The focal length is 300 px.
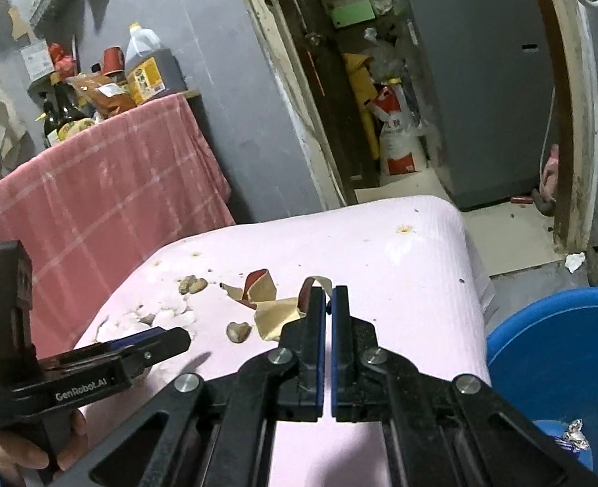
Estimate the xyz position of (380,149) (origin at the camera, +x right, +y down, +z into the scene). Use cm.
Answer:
(43.3, -49.8, 149.5)

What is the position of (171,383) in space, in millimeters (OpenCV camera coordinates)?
(-35, 38, 70)

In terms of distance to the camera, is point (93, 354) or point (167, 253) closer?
point (93, 354)

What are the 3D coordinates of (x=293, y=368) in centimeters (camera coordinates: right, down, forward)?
(-0.2, 3.5, 7.9)

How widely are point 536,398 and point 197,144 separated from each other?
78.7cm

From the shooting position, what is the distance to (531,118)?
0.735 metres

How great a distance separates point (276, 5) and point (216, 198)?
47.7cm

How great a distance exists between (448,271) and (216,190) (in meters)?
0.580

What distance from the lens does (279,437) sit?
142mm

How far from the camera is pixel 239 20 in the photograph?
0.527m

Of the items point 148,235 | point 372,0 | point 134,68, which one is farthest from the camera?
point 372,0

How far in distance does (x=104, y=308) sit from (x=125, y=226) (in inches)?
5.84

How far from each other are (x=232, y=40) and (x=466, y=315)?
69.6cm

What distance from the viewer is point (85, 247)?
37.3 centimetres

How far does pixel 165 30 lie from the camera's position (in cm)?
56.5

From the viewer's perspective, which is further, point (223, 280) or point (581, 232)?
point (581, 232)

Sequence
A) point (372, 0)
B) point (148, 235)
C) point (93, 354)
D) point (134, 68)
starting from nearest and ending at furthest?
1. point (93, 354)
2. point (148, 235)
3. point (134, 68)
4. point (372, 0)

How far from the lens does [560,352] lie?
0.718 feet

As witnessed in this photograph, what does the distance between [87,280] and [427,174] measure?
148.6 cm

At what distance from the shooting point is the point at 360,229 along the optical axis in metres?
0.291

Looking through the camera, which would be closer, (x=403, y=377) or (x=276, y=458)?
(x=403, y=377)

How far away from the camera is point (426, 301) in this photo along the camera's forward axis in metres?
0.184

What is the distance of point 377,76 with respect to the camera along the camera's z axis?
132.9 cm
